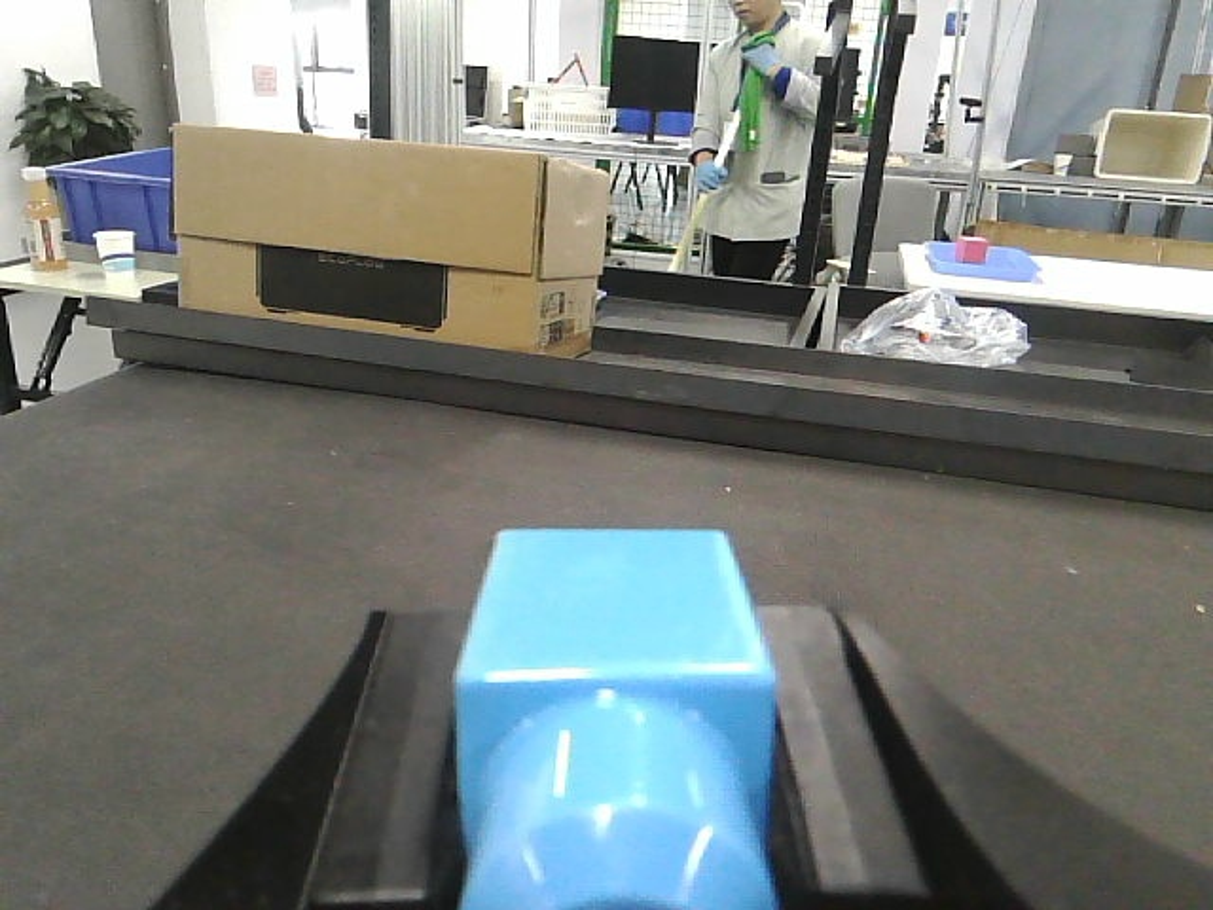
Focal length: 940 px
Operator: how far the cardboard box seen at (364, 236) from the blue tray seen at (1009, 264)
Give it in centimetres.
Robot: 157.6
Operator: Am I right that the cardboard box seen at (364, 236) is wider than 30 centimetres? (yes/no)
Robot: no
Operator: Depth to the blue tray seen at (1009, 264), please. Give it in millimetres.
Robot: 2107
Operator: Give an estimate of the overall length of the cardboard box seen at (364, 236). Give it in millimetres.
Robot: 503
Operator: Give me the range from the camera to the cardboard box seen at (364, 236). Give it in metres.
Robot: 1.057
